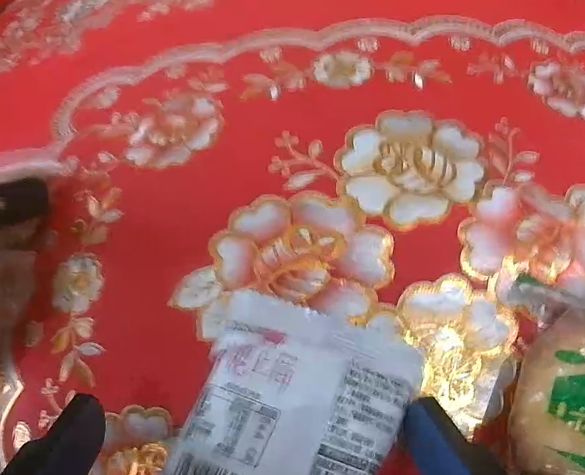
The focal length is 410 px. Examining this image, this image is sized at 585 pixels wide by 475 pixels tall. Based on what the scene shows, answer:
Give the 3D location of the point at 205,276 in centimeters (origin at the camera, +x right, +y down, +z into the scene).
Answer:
(-3.2, 1.4, 14.6)

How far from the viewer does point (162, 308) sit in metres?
0.14

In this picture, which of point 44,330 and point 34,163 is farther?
point 34,163

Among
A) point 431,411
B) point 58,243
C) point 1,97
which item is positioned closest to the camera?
point 431,411

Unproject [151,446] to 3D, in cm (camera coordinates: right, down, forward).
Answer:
(-4.7, 7.0, 12.0)

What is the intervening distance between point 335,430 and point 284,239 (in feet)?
0.23

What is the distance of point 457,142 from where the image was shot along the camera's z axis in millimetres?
158

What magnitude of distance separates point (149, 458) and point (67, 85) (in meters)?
0.23

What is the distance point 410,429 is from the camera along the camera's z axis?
102mm

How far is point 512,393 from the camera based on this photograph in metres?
0.11

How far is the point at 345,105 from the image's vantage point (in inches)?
6.86

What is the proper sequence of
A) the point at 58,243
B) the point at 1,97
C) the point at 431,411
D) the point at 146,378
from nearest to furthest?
1. the point at 431,411
2. the point at 146,378
3. the point at 58,243
4. the point at 1,97

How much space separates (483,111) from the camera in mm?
164

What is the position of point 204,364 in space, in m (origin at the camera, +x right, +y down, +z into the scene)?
(-0.029, 0.043, 0.131)

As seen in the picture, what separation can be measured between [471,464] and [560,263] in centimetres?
9.1

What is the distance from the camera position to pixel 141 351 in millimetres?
136

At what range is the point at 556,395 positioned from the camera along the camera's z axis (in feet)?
0.29

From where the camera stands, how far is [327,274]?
0.14m

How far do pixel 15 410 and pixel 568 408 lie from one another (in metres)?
0.20

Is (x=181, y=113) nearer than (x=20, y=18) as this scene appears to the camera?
Yes

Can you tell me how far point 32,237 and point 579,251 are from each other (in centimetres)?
23.9

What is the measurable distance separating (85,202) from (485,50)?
0.21 metres

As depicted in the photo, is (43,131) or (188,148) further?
(43,131)
